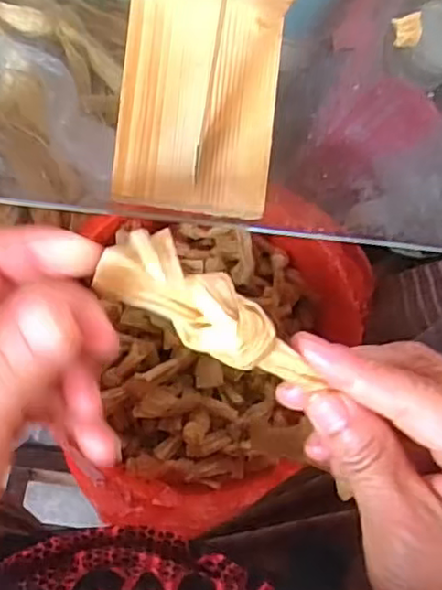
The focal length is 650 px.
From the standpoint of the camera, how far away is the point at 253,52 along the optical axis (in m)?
0.329

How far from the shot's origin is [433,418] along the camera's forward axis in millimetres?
216

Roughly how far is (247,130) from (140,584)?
244 millimetres

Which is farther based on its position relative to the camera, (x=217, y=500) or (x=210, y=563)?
(x=217, y=500)

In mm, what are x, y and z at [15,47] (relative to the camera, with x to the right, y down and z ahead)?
(-179, -213, 576)

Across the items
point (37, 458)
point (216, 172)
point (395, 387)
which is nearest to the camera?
point (395, 387)

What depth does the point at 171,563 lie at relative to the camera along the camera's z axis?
370mm

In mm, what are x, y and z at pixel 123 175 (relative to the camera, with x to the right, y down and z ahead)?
(-46, -56, 311)

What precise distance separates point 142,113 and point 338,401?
169 mm

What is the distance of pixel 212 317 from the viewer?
20.7 cm

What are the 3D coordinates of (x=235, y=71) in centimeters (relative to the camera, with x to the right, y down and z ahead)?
(0.6, -10.6, 32.7)

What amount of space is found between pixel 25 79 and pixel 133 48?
11.34 inches

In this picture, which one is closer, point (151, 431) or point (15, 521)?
point (15, 521)

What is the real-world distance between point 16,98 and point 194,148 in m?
0.328

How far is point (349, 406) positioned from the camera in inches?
8.95

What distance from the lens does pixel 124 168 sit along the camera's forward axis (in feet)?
1.023

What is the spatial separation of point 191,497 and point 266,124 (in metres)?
0.315

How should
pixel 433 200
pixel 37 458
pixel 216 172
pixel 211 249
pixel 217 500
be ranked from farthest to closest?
pixel 37 458, pixel 211 249, pixel 217 500, pixel 433 200, pixel 216 172

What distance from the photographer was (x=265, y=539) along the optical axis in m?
0.395

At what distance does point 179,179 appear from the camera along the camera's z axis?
12.40 inches

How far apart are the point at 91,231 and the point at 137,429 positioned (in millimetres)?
171

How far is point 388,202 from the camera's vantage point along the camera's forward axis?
347 millimetres

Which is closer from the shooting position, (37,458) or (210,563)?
(210,563)
